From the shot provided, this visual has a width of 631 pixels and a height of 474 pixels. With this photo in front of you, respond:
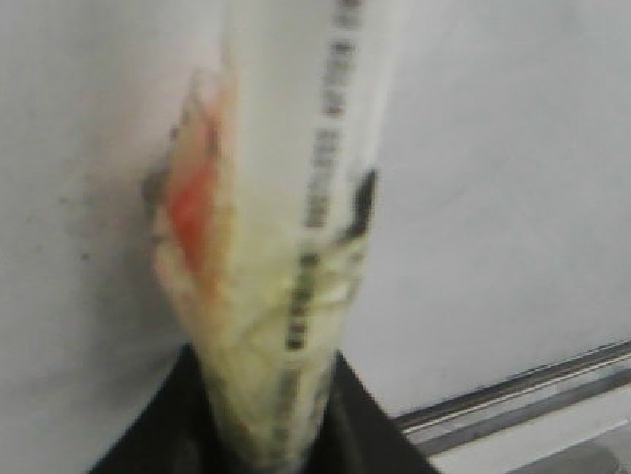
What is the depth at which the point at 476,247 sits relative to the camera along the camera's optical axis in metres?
0.142

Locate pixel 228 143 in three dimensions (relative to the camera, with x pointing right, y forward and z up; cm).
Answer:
(-0.9, 7.7, 1.0)

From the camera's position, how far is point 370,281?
13.3 centimetres

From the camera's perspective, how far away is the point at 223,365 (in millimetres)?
88

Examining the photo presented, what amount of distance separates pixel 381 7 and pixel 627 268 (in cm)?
12.4

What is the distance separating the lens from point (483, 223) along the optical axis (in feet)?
0.449

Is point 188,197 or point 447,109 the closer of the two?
point 188,197

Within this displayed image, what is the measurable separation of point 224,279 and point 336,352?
0.029m

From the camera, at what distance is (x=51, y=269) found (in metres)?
0.095

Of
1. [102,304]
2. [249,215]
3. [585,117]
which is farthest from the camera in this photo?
[585,117]

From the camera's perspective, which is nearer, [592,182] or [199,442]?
[199,442]

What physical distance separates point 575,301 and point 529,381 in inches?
1.32

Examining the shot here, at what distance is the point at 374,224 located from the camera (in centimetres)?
12.2

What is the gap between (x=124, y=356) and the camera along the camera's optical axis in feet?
0.381

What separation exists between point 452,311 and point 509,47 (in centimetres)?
6.7

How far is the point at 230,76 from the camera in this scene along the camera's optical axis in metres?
0.079

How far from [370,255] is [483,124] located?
30 mm

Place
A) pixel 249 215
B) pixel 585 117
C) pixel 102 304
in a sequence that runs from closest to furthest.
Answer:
pixel 249 215 < pixel 102 304 < pixel 585 117

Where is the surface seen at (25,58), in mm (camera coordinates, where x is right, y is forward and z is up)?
(-30, 72, 19)

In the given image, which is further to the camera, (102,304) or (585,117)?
(585,117)

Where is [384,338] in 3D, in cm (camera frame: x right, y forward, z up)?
(1.4, 15.2, -2.1)

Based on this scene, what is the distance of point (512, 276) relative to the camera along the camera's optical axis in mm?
158

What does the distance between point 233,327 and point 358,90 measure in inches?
1.22
